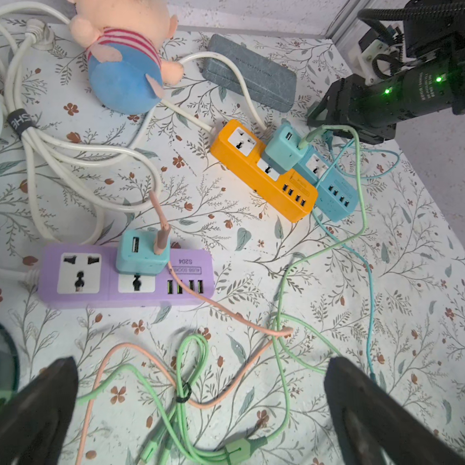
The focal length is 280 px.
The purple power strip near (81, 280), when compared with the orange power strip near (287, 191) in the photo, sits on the left.
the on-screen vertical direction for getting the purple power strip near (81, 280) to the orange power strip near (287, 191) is up
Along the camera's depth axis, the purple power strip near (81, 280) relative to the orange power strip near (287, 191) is closer.
